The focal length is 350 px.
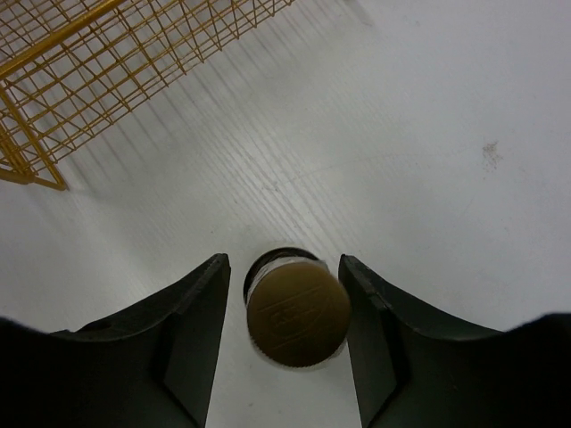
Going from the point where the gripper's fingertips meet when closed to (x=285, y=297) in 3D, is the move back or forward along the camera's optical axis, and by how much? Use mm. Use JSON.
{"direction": "back", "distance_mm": 57}

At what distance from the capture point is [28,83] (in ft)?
0.815

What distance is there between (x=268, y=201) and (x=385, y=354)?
0.575ft

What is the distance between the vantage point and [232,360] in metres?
0.235

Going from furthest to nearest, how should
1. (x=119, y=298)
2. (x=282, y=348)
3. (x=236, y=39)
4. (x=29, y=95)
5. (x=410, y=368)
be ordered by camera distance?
(x=236, y=39) → (x=119, y=298) → (x=29, y=95) → (x=282, y=348) → (x=410, y=368)

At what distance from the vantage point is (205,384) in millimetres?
113

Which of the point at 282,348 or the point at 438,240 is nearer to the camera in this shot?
the point at 282,348

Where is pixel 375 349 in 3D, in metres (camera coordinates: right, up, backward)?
(0.024, -0.036, -0.091)

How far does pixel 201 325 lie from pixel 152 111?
19.3cm

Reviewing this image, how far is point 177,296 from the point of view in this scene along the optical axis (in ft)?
0.315

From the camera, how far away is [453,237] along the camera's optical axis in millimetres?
249

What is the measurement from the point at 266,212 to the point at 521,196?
0.187 meters

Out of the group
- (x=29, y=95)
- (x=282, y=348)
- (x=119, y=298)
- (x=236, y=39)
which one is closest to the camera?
(x=282, y=348)

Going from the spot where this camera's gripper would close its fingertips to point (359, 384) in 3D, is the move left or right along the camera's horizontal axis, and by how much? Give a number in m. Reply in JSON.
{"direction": "right", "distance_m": 0.025}

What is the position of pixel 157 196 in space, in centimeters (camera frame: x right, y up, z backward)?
(-8.7, 1.1, -24.5)

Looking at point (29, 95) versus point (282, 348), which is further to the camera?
point (29, 95)

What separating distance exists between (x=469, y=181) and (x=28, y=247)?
0.315 metres

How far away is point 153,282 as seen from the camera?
23.9 cm

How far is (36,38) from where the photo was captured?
0.250 meters

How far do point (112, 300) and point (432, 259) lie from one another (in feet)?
0.730

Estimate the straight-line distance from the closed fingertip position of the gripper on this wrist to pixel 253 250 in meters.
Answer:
0.096

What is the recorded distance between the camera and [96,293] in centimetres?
23.7

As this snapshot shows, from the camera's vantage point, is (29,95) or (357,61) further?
(357,61)

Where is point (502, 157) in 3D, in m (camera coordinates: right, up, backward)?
(0.163, 0.041, -0.257)

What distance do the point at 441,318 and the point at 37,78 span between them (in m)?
0.296

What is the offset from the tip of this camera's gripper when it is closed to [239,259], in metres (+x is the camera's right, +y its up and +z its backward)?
(-0.029, -0.012, -0.093)

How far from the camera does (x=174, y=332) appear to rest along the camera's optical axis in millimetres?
83
